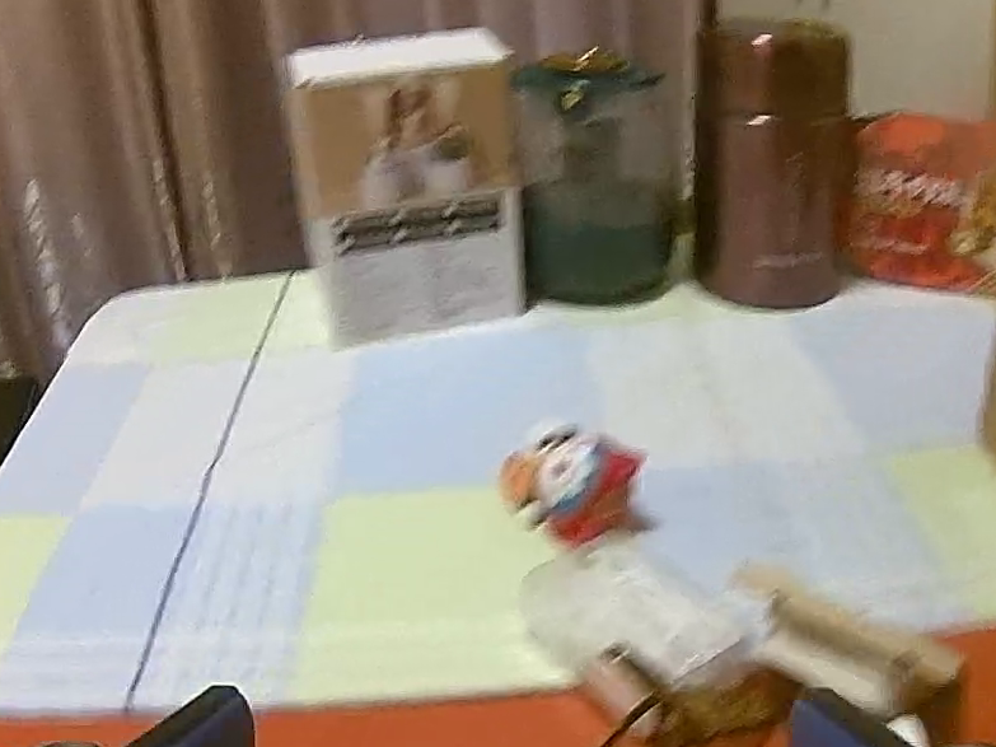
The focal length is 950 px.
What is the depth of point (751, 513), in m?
0.463
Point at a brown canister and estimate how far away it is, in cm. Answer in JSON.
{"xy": [777, 78], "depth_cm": 57.0}
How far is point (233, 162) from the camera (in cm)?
140.5
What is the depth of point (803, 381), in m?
0.568
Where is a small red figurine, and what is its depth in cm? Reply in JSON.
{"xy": [573, 480], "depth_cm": 43.0}
